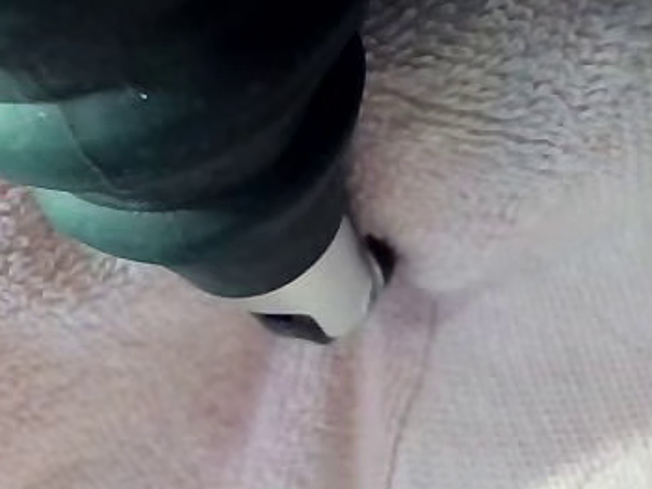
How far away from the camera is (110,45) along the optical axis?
0.05 m

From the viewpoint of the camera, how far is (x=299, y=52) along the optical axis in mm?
60

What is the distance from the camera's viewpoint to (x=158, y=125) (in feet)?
0.20

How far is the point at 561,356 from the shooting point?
0.11 metres

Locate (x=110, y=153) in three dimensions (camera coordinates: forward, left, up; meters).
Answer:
(0.061, 0.022, 0.010)

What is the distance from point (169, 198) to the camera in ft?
0.22

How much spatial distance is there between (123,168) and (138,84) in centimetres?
1.1

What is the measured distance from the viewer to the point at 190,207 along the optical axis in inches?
2.72

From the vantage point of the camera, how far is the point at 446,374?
11.2cm

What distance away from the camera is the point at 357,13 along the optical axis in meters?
0.06

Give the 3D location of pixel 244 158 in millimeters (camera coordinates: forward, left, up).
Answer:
(67, 9, 10)

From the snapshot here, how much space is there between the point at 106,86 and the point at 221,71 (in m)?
0.01

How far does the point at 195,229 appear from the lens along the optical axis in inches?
2.72

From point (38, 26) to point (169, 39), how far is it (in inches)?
0.40

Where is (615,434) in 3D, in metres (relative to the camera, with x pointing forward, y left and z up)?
(0.110, -0.057, -0.037)
